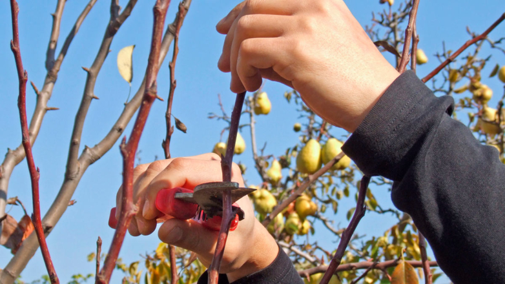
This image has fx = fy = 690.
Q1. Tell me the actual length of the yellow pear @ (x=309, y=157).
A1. 0.3 ft.

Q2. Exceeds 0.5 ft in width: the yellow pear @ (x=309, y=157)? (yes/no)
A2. No.

